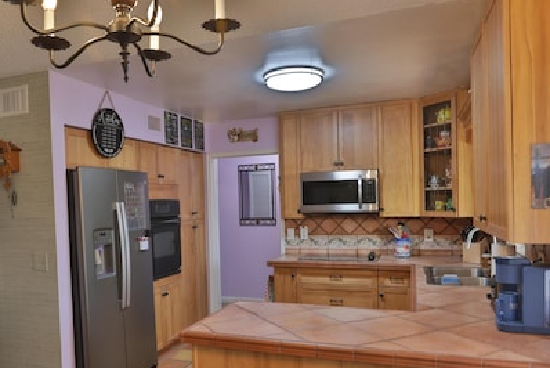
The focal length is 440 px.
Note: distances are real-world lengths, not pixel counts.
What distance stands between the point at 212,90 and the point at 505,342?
2.67 metres

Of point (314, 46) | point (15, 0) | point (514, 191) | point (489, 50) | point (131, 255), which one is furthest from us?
point (131, 255)

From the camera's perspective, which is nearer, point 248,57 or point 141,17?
point 141,17

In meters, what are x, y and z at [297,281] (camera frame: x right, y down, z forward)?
(0.20, 0.90, 4.06)

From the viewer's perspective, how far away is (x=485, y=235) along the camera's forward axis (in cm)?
379

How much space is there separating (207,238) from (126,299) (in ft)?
5.86

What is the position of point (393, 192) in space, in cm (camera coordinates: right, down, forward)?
(107, 9, 421)

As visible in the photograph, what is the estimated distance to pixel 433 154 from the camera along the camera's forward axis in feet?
13.6

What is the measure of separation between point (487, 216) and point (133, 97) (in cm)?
280

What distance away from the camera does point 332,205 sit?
14.1 feet

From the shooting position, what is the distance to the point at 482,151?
208cm

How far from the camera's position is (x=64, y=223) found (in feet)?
9.20

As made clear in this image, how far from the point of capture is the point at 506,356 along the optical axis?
149 cm

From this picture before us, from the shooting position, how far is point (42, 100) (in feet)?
9.10

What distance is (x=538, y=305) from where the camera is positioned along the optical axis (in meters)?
1.71

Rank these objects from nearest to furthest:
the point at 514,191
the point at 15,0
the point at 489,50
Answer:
the point at 15,0 < the point at 514,191 < the point at 489,50

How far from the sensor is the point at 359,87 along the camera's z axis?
12.1ft

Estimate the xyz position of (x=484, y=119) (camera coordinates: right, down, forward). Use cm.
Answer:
(89, -27, 202)

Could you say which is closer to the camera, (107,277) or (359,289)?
(107,277)

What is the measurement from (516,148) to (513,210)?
209mm

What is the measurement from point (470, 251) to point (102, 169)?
2.95m

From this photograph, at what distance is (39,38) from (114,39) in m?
0.26
